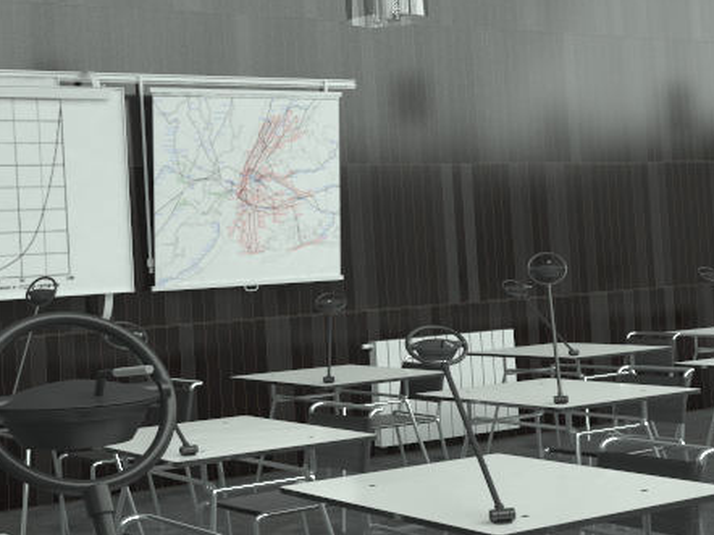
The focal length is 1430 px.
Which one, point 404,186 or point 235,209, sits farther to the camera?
point 404,186

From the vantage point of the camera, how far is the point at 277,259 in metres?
8.19

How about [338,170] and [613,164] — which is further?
[613,164]

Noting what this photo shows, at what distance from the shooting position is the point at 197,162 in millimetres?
7880

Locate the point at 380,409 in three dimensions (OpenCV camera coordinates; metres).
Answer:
(0.08, 0.48, 4.93)

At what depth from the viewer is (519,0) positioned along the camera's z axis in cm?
932

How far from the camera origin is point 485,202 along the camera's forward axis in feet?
29.8

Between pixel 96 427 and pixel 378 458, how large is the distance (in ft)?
25.2

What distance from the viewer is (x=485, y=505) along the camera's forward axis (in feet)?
10.6

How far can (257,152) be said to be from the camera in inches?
318

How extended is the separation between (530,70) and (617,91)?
771 millimetres

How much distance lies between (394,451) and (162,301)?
1783mm

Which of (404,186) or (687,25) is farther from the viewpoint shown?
(687,25)

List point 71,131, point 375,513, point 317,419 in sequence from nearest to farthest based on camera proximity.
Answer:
point 375,513 → point 317,419 → point 71,131

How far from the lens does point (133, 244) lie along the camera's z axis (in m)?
7.81

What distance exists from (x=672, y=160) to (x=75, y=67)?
14.5ft

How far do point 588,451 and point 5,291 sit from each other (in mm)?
3150

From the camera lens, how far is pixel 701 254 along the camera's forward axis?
10.1m

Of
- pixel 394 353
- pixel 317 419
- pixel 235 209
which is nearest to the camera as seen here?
pixel 317 419

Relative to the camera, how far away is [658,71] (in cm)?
996

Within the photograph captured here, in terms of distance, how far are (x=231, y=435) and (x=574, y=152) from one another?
5.30m

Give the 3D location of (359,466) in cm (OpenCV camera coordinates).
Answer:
(1, 67, 491)

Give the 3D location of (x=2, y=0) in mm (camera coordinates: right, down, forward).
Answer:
(-1847, -1391, 7470)
